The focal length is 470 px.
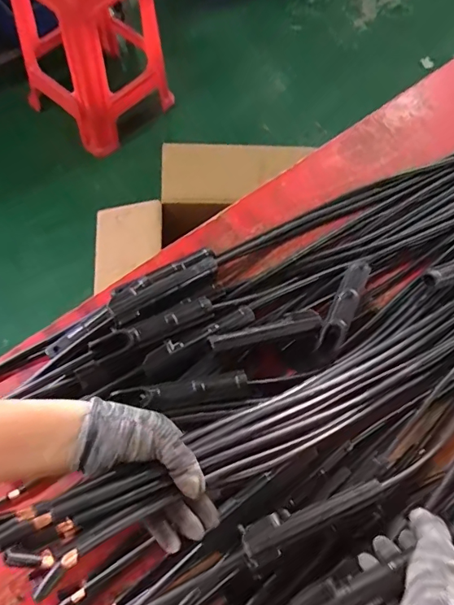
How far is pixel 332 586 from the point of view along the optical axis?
38.2 cm

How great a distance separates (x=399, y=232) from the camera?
2.312ft

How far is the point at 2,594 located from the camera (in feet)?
1.670

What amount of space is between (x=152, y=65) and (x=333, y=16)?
0.780 m

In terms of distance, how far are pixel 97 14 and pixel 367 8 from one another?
112.8 cm

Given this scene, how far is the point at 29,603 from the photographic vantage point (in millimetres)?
508

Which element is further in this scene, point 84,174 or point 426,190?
point 84,174

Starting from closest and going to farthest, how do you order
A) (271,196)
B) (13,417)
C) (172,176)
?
(13,417) < (271,196) < (172,176)

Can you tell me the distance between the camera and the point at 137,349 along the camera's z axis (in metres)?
0.552

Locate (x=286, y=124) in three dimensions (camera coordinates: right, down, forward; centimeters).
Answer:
(21.3, -63.6, 167.2)

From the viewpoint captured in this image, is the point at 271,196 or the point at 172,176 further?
the point at 172,176

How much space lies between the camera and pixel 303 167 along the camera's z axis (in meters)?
0.736

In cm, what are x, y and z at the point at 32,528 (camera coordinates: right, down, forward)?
(-13.2, 15.3, 31.7)

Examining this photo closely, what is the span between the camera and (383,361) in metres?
0.590

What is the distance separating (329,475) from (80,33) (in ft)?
3.977

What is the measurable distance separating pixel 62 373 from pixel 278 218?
0.388 meters

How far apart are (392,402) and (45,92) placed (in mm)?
1374

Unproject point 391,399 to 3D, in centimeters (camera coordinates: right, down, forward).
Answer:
(20.3, 12.0, 57.8)

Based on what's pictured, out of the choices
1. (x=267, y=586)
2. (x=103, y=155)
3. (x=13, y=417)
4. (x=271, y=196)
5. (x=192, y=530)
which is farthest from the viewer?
(x=103, y=155)

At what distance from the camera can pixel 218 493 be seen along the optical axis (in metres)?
0.491

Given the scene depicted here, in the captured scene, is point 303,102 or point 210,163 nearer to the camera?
point 210,163

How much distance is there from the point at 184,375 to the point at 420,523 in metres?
0.296

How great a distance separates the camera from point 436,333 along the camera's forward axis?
0.640 metres
